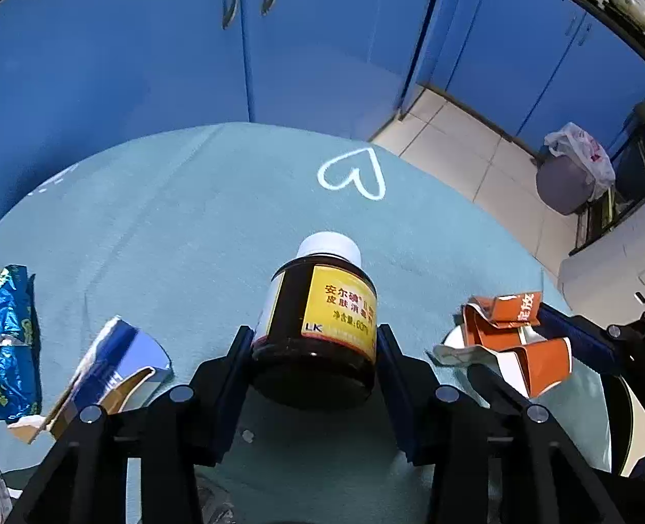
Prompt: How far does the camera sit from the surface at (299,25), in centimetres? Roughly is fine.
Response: approx. 36 centimetres

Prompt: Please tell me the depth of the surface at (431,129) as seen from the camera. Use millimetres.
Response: approx. 1116 millimetres

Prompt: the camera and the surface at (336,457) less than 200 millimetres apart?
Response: yes

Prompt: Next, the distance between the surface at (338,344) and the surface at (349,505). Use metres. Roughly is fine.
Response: approx. 0.08 metres

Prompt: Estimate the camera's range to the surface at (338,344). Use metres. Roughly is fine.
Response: approx. 0.09 metres

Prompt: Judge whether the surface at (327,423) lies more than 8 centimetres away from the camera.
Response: yes

